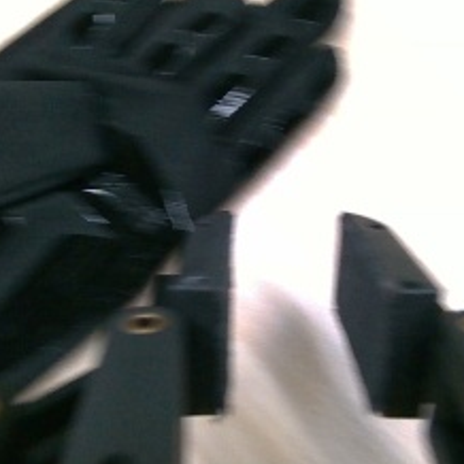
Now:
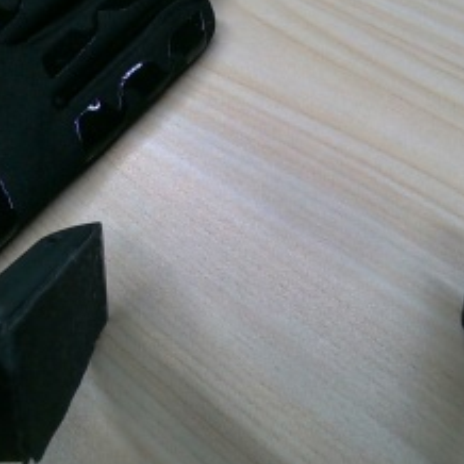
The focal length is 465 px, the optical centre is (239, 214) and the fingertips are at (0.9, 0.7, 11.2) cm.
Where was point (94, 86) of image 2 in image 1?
[245, 126]
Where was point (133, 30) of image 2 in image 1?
[277, 79]
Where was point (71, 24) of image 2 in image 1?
[224, 66]
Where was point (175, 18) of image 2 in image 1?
[310, 70]
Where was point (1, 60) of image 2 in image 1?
[165, 94]
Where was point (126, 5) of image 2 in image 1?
[270, 53]
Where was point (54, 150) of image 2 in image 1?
[209, 178]
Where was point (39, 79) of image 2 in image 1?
[197, 114]
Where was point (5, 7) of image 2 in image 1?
[171, 45]
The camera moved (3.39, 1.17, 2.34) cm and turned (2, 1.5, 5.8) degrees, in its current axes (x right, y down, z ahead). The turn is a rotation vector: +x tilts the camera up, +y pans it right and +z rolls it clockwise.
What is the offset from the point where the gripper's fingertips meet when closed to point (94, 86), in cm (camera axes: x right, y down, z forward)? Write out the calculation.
Same point in image 1: (245, 126)
Lens distortion: small
With the camera's turn undone = (245, 126) rotated by (-2, -1.5, -5.8) degrees = (225, 143)
Disparity in x = 225 - 94 = 131 px
Pixels from centre = 225 - 239 = -14 px
Depth = (focal length * move right - pixels from centre * move ahead) / disparity = (465 * 3.39 - (-14) * 2.34) / 131 = (1576.35 - (-32.76)) / 131 = 1609.11 / 131 = 12.3 cm
Right of the camera = (x - centre x) * depth / focal length = (94 - 239) * 12.3 / 465 = -3.8 cm
Down from the camera = (y - centre y) * depth / focal length = (86 - 214) * 12.3 / 465 = -3.4 cm
Offset = (right, down, depth) - fingertips = (-3.8, -3.4, 12.3) - (0.9, 0.7, 11.2) = (-4.7, -4.1, 1.1) cm
Between the fingers? no
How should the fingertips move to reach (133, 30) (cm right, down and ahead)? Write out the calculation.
Same point in image 1: (277, 79)
Lens distortion: small
With the camera's turn undone = (277, 79) rotated by (-2, -1.5, -5.8) degrees = (252, 94)
Disparity in x = 252 - 133 = 119 px
Pixels from centre = 252 - 239 = 13 px
Depth = (focal length * move right - pixels from centre * move ahead) / disparity = (465 * 3.39 - 13 * 2.34) / 119 = (1576.35 - 30.42) / 119 = 1545.93 / 119 = 13.0 cm
Right of the camera = (x - centre x) * depth / focal length = (133 - 239) * 13.0 / 465 = -3.0 cm
Down from the camera = (y - centre y) * depth / focal length = (30 - 214) * 13.0 / 465 = -5.1 cm
Offset = (right, down, depth) - fingertips = (-3.0, -5.1, 13.0) - (0.9, 0.7, 11.2) = (-3.9, -5.8, 1.8) cm
Between the fingers? no
